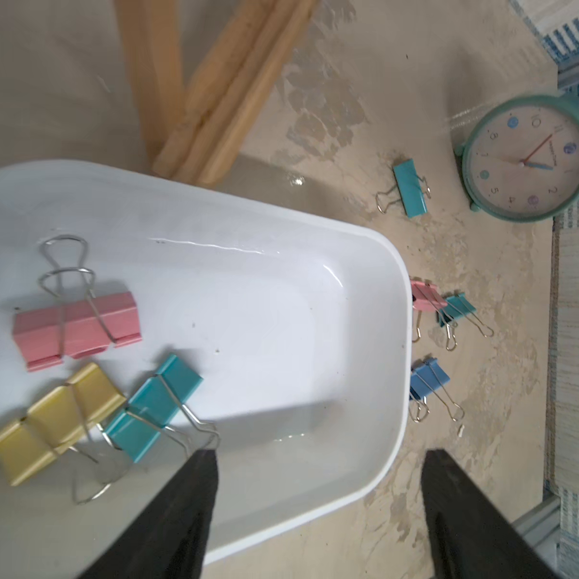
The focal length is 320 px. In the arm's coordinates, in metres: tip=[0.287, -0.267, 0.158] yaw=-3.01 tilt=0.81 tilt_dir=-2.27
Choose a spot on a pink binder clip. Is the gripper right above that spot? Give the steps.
Pink binder clip: at (76, 325)
Spot straight below the gripper: (197, 381)
Error right in the picture ≈ -0.057 m
Error up in the picture ≈ 0.033 m
Picture right, in the arm's axes = (cos(yaw), sin(yaw)) = (cos(-3.01), sin(-3.01)) = (-0.991, -0.131)
Picture up, in the arm's axes = (-sin(yaw), cos(yaw)) = (0.131, -0.991)
Move = error right × picture right + error up × picture up = -0.057 × (-0.991, -0.131) + 0.033 × (0.131, -0.991) = (0.061, -0.025) m
New position = tip + move = (0.287, -0.267) + (0.061, -0.025) = (0.348, -0.292) m
Length of the move = √(0.061² + (-0.025)²) = 0.066 m
Lined up (within 0.02 m)? 0.066 ≥ 0.02, so no
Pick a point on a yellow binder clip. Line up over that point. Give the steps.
Yellow binder clip: at (53, 424)
Spot straight below the gripper: (197, 381)
Error right in the picture ≈ -0.065 m
Error up in the picture ≈ -0.011 m
Picture right, in the arm's axes = (cos(yaw), sin(yaw)) = (cos(-3.01), sin(-3.01)) = (-0.991, -0.131)
Picture up, in the arm's axes = (-sin(yaw), cos(yaw)) = (0.131, -0.991)
Move = error right × picture right + error up × picture up = -0.065 × (-0.991, -0.131) + (-0.011) × (0.131, -0.991) = (0.063, 0.019) m
New position = tip + move = (0.287, -0.267) + (0.063, 0.019) = (0.350, -0.248) m
Length of the move = √(0.063² + 0.019²) = 0.066 m
Lined up before moving (within 0.02 m)? 0.066 ≥ 0.02, so no
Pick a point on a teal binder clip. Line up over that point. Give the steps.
Teal binder clip: at (154, 406)
Spot straight below the gripper: (197, 381)
Error right in the picture ≈ -0.022 m
Error up in the picture ≈ -0.011 m
Picture right, in the arm's axes = (cos(yaw), sin(yaw)) = (cos(-3.01), sin(-3.01)) = (-0.991, -0.131)
Picture up, in the arm's axes = (-sin(yaw), cos(yaw)) = (0.131, -0.991)
Move = error right × picture right + error up × picture up = -0.022 × (-0.991, -0.131) + (-0.011) × (0.131, -0.991) = (0.020, 0.014) m
New position = tip + move = (0.287, -0.267) + (0.020, 0.014) = (0.307, -0.253) m
Length of the move = √(0.020² + 0.014²) = 0.024 m
Lined up before moving (within 0.02 m)? 0.024 ≥ 0.02, so no
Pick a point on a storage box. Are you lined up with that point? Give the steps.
Storage box: at (256, 280)
Spot straight below the gripper: (197, 381)
Error right in the picture ≈ 0.044 m
Error up in the picture ≈ 0.057 m
Picture right, in the arm's axes = (cos(yaw), sin(yaw)) = (cos(-3.01), sin(-3.01)) = (-0.991, -0.131)
Picture up, in the arm's axes = (-sin(yaw), cos(yaw)) = (0.131, -0.991)
Move = error right × picture right + error up × picture up = 0.044 × (-0.991, -0.131) + 0.057 × (0.131, -0.991) = (-0.036, -0.062) m
New position = tip + move = (0.287, -0.267) + (-0.036, -0.062) = (0.251, -0.329) m
Length of the move = √((-0.036)² + (-0.062)²) = 0.072 m
Lined up (within 0.02 m)? 0.072 ≥ 0.02, so no
